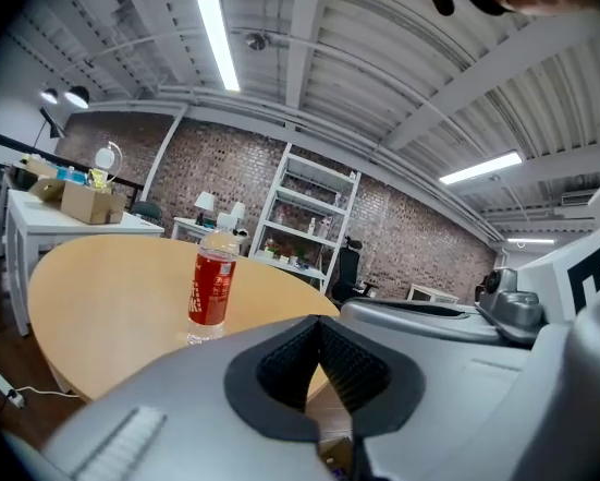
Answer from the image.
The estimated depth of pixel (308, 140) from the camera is 2461 mm.
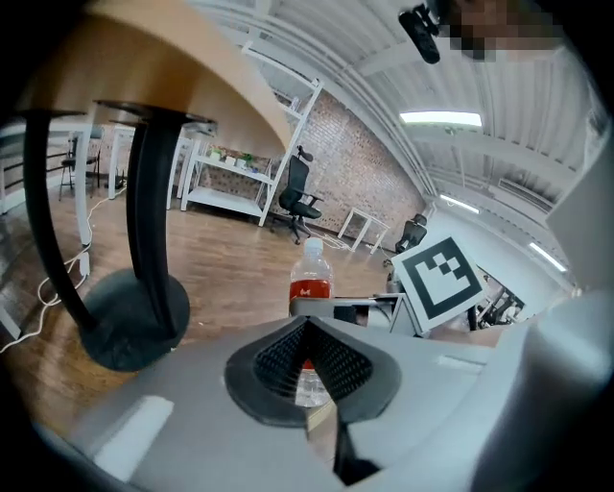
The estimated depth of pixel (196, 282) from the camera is 709 mm.
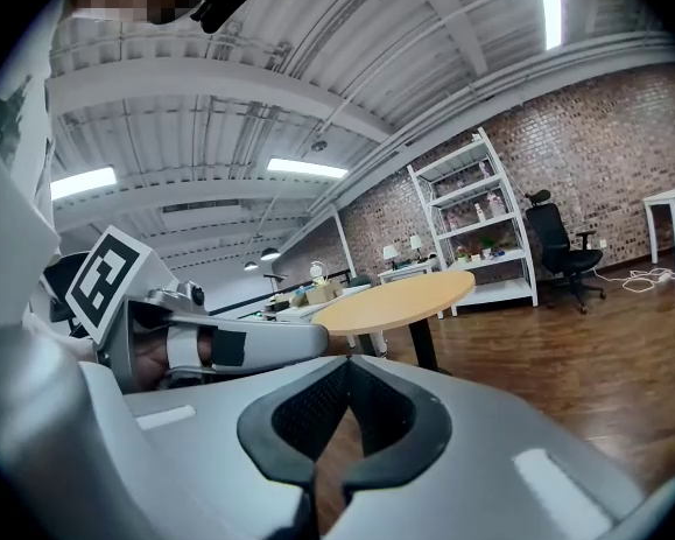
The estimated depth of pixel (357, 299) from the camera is 1288 mm.
